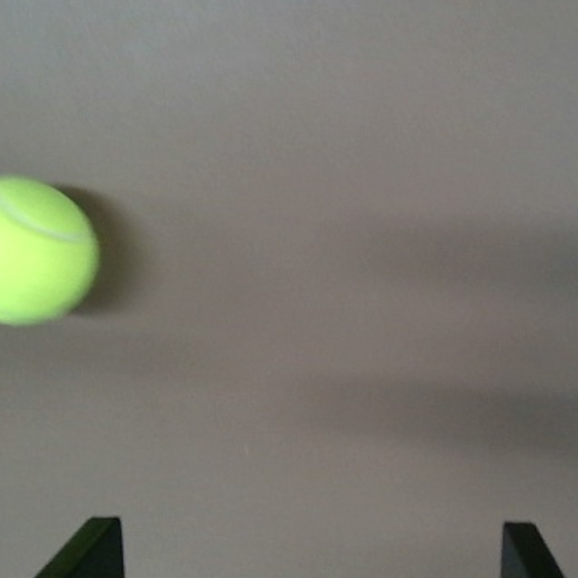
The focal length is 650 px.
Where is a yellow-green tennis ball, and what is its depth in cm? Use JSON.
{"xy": [14, 247], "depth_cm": 27.9}
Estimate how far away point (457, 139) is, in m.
0.29
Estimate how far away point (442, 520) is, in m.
0.34
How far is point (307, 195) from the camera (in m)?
0.30
